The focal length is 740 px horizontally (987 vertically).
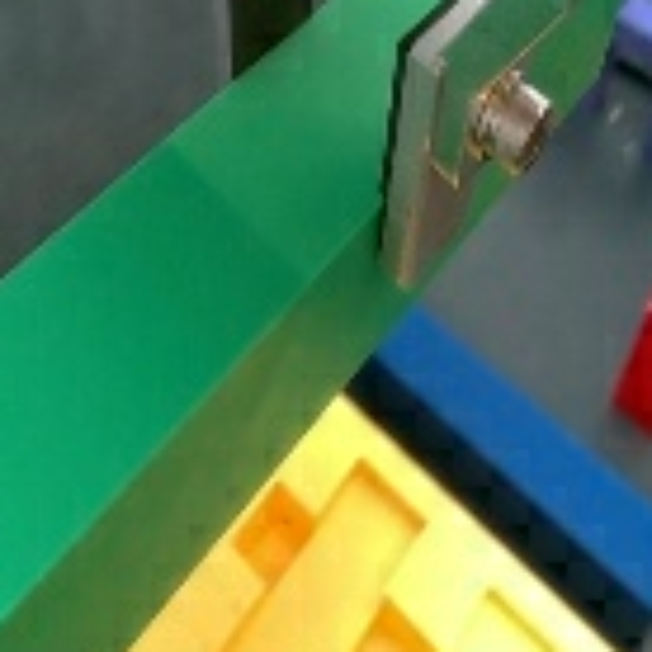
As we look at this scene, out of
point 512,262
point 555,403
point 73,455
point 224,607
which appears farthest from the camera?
point 512,262

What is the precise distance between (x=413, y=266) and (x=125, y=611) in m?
0.065

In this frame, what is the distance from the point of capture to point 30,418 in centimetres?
10.5

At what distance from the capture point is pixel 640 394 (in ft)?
1.388

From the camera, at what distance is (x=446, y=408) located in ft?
1.287

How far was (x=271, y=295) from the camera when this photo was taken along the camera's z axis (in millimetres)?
119

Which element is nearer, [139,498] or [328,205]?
[139,498]

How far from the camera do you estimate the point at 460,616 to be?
12.67 inches

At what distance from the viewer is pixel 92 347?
0.112 metres

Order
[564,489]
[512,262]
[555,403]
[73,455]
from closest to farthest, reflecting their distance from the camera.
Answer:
[73,455]
[564,489]
[555,403]
[512,262]

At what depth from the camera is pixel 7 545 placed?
9.6 cm

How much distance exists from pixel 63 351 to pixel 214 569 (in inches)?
9.18

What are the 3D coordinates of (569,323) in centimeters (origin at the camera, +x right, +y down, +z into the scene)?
(15.0, -0.1, 46.7)

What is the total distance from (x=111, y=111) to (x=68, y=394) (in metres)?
0.343

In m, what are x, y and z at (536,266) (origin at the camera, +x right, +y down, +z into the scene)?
(0.136, -0.029, 0.489)

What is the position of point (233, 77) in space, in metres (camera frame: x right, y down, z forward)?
(-0.019, -0.037, 0.147)

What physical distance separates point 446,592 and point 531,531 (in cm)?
7.8

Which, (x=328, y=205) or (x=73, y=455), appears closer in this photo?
(x=73, y=455)

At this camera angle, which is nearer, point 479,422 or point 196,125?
point 196,125

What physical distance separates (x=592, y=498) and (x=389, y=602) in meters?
0.114

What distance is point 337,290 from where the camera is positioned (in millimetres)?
130

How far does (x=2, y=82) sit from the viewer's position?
0.386m

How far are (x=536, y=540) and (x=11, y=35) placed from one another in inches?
13.46
